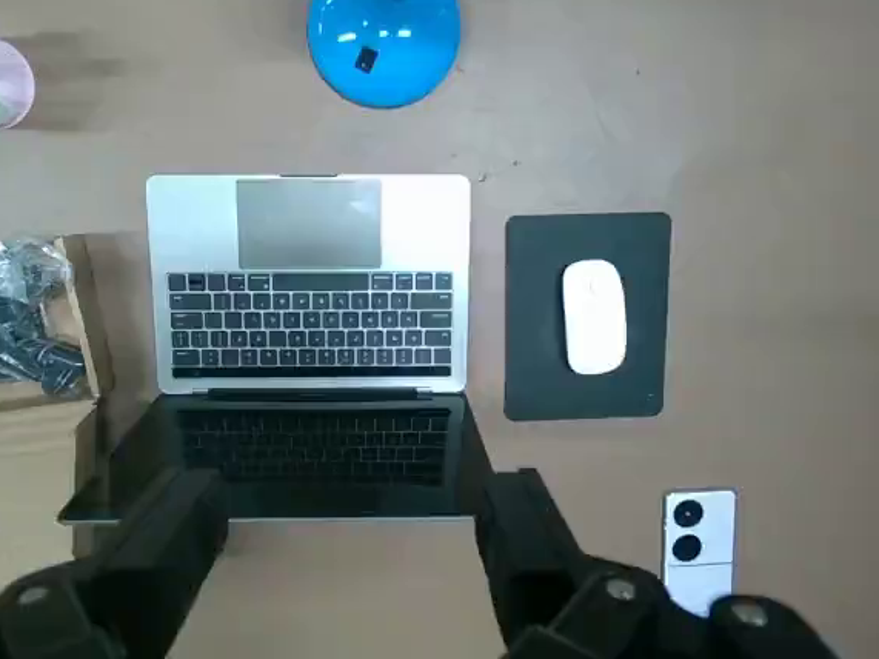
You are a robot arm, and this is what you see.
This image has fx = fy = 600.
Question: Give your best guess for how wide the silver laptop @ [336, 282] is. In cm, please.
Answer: Something like 20.6 centimetres.

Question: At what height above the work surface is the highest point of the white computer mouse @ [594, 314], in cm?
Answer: It reaches 2.4 centimetres.

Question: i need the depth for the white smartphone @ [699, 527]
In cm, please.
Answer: The white smartphone @ [699, 527] sits about 62.9 centimetres away.

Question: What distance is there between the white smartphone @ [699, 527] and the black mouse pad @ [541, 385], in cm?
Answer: 23.7 centimetres

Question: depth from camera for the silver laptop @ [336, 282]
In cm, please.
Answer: About 57.7 centimetres from the camera.

